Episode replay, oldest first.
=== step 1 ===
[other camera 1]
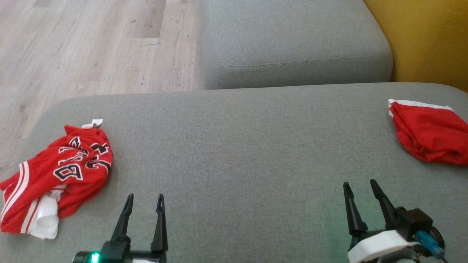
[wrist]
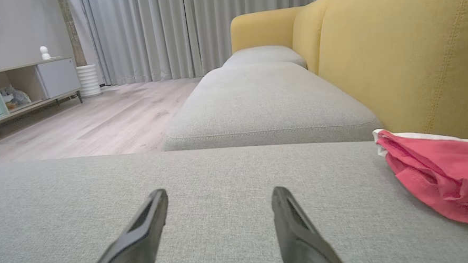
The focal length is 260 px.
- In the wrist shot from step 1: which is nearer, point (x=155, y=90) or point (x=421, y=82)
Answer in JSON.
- {"value": "point (x=421, y=82)"}
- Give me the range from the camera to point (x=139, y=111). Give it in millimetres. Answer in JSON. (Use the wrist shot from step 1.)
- {"value_mm": 2317}
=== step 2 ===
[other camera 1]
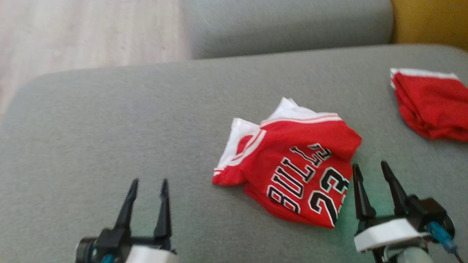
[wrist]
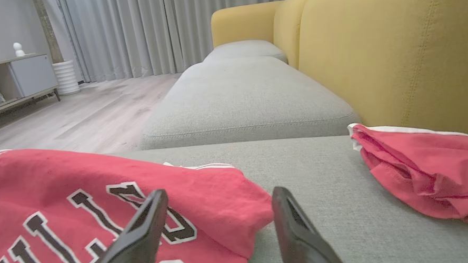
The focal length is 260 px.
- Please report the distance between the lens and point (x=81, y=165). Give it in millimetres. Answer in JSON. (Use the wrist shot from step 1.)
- {"value_mm": 434}
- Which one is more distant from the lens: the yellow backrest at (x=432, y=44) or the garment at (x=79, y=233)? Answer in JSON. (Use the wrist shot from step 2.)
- {"value": "yellow backrest"}
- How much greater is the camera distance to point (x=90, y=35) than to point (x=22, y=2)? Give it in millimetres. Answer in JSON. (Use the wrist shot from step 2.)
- {"value_mm": 700}
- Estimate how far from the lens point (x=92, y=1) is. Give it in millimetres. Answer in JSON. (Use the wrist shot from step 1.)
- {"value_mm": 3585}
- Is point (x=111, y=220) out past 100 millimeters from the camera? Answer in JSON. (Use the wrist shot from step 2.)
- {"value": true}
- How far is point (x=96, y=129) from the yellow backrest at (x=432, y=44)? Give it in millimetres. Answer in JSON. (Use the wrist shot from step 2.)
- {"value_mm": 1825}
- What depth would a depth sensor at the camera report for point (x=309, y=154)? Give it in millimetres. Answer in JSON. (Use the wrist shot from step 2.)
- {"value_mm": 375}
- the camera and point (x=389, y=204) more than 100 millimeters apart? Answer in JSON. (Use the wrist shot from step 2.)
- {"value": true}
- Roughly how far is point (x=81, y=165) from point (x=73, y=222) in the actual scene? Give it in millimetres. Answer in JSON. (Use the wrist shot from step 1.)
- {"value_mm": 194}
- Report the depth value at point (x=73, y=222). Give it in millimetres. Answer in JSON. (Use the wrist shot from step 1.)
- {"value_mm": 267}
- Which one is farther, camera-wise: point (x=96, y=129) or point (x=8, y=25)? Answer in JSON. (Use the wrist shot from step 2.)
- {"value": "point (x=8, y=25)"}
